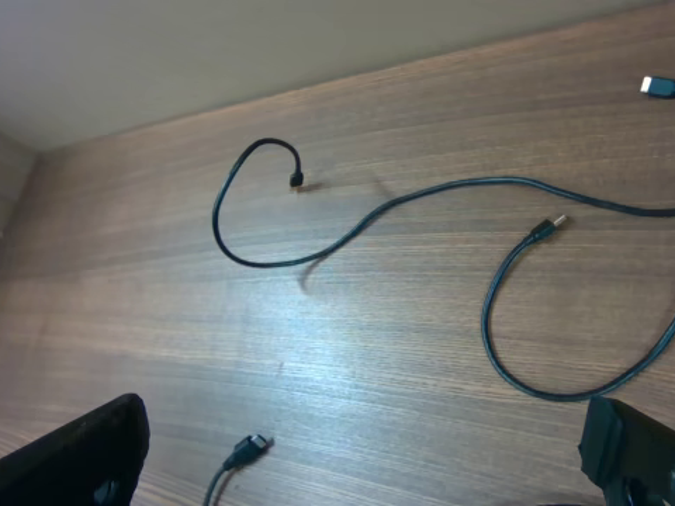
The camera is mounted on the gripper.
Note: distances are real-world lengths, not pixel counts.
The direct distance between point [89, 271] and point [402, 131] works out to 532 millimetres.
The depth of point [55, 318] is 733 millimetres.
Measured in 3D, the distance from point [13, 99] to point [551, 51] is 844 millimetres.
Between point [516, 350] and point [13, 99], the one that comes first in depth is point [516, 350].
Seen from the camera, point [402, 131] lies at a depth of 518 millimetres.
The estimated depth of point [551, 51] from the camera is 455 millimetres.
